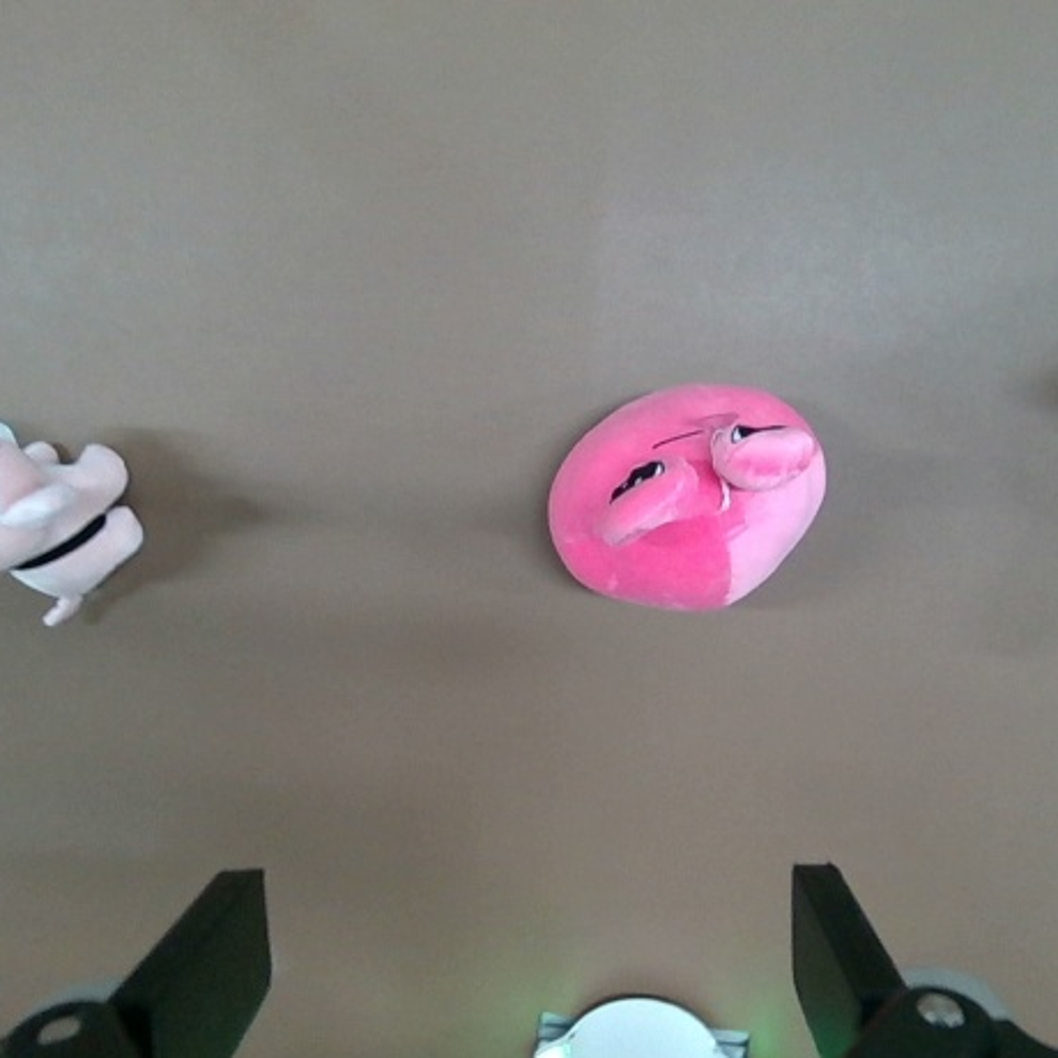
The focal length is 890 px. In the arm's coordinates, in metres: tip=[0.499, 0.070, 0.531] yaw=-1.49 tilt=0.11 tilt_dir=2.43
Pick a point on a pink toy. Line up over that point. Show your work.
Pink toy: pixel (679, 504)
Where the gripper would land: (613, 539)
Error right in the image: about 0.038 m
Error up in the image: about 0.022 m
Image right, in the arm's axes = (cos(yaw), sin(yaw)) = (cos(-1.49), sin(-1.49)) = (0.081, -0.997)
Image up, in the arm's axes = (-sin(yaw), cos(yaw)) = (0.997, 0.081)
Move = error right * image right + error up * image up = 0.038 * (0.081, -0.997) + 0.022 * (0.997, 0.081) = (0.025, -0.036) m
Goal = tip + move = (0.499, 0.070) + (0.025, -0.036) = (0.524, 0.034) m
Length of the move = sqrt(0.025^2 + (-0.036)^2) = 0.044 m
Lined up to begin with (within 0.02 m)? 0.044 >= 0.02, so no
